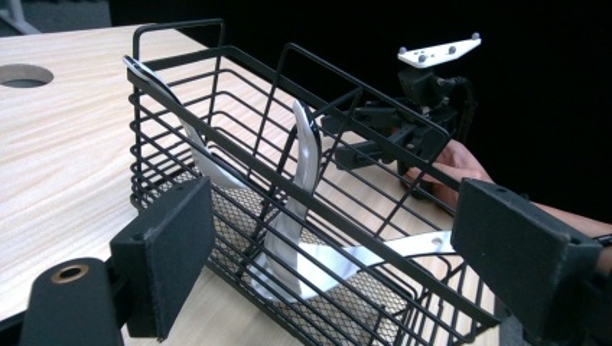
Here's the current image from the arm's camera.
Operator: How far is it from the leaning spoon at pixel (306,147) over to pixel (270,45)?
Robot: The Euclidean distance from the leaning spoon at pixel (306,147) to pixel (270,45) measures 130.8 cm.
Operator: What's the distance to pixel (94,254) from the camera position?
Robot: Pixel (94,254) has a depth from the camera of 21.1 cm.
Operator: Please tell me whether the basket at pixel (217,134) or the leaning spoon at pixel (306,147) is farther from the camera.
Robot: Depth comparison of the basket at pixel (217,134) and the leaning spoon at pixel (306,147): the farther is the basket.
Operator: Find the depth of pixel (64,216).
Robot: The distance from the camera to pixel (64,216) is 22.4 cm.
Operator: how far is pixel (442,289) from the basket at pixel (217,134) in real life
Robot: The basket at pixel (217,134) and pixel (442,289) sit about 11.2 cm from each other.
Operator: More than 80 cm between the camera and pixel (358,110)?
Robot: no
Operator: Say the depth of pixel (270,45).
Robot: Measured from the camera, pixel (270,45) is 130.2 cm away.
